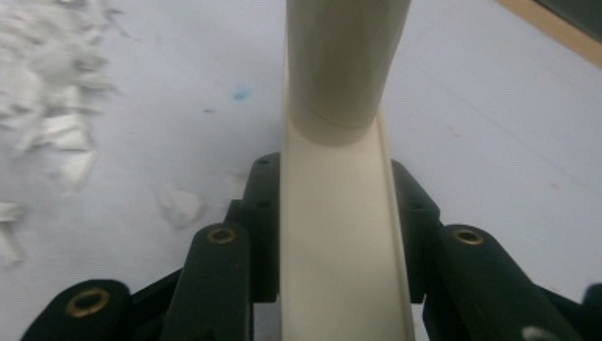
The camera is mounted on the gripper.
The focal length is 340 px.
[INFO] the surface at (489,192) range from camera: 207 millimetres.
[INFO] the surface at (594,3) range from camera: 1248 millimetres.
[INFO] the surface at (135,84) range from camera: 184 millimetres.
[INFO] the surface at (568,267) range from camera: 194 millimetres.
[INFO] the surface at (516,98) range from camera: 259 millimetres.
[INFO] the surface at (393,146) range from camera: 206 millimetres.
